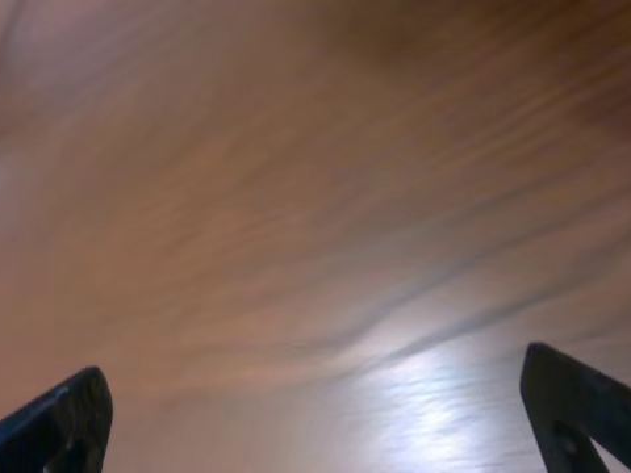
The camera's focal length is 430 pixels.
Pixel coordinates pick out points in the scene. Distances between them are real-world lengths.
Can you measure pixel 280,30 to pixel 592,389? 0.183 meters.
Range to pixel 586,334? 0.170 meters.
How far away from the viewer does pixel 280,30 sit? 0.195 meters.
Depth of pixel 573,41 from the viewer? 0.152 meters.
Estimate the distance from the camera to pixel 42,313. 0.313 meters.
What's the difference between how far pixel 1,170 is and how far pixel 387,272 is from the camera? 0.101 meters.
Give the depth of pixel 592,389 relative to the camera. 0.072 meters.
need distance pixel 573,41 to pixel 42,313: 0.361 meters.
